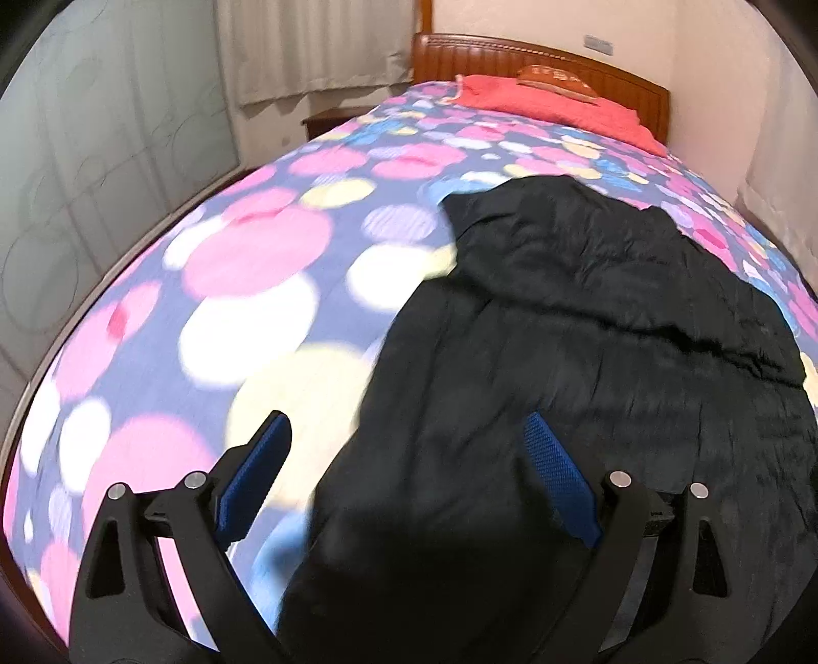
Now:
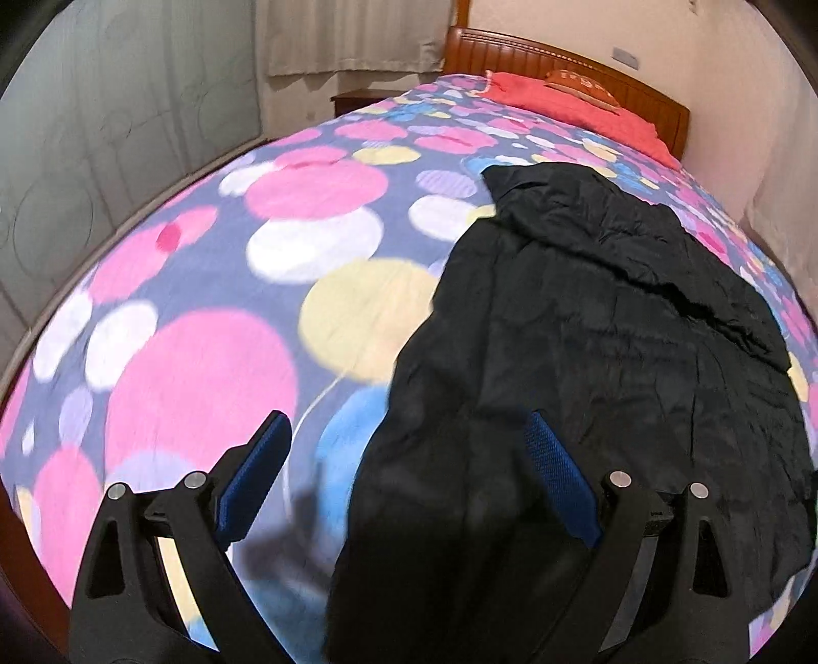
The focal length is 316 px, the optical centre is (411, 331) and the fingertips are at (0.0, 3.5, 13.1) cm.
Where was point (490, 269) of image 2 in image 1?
[431, 361]
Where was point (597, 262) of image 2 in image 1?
[576, 314]
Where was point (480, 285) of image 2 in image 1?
[417, 388]
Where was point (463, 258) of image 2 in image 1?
[398, 348]
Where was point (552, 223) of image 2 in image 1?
[520, 266]
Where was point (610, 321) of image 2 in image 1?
[591, 397]
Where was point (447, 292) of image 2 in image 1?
[371, 404]
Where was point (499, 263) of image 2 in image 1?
[445, 347]
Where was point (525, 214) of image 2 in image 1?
[483, 262]
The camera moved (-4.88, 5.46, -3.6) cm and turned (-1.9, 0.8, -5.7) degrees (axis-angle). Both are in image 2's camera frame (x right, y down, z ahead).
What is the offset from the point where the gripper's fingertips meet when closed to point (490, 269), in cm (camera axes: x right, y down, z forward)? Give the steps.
Match in image 1: (431, 361)
Lens distortion: small
With the camera's turn undone = (431, 361) rotated by (1.9, -0.8, 5.7) degrees = (424, 352)
Parallax in y = 352 - 269 = 83 px
Pixels from centre = 352 - 331 = 21 px
Depth = (focal length * move down - pixels from centre * move ahead) / parallax = (316 * 5.46 - 21 * (-3.6)) / 83 = (1725.36 - (-75.6)) / 83 = 1800.96 / 83 = 21.7 cm
Right of the camera: about 5.7 cm
Down from the camera: about -4.4 cm
Offset = (right, down, depth) - fingertips = (5.7, -4.4, 21.7) - (0.0, 3.5, 13.1) = (5.7, -7.9, 8.6) cm
Between the fingers? no
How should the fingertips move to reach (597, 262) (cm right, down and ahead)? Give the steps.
Match in image 1: (576, 314)
Lens distortion: too large to triangulate
Depth by eye: about 23.9 cm
Right of the camera: about 16.5 cm
Down from the camera: about -6.1 cm
Offset = (right, down, depth) - fingertips = (16.5, -6.1, 23.9) - (0.0, 3.5, 13.1) = (16.5, -9.6, 10.8) cm
Between the fingers? no
